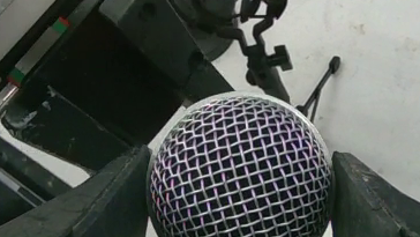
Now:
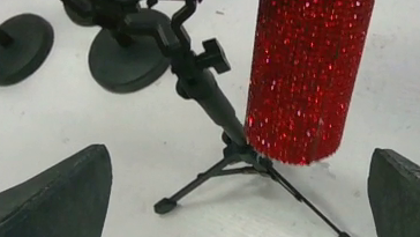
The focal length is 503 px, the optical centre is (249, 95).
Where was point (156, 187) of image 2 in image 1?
hidden
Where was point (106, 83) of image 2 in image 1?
hidden
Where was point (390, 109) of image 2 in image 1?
[415, 104]
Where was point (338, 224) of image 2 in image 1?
hidden
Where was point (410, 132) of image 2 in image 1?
out of view
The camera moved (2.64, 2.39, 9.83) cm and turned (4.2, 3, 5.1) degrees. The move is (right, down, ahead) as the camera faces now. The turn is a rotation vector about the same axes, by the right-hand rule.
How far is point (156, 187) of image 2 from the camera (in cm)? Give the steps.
Match in image 1: hidden, so can't triangulate
Estimated depth ≈ 51.1 cm
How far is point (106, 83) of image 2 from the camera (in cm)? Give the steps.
Match in image 1: hidden, so can't triangulate
Estimated depth ≈ 58.2 cm
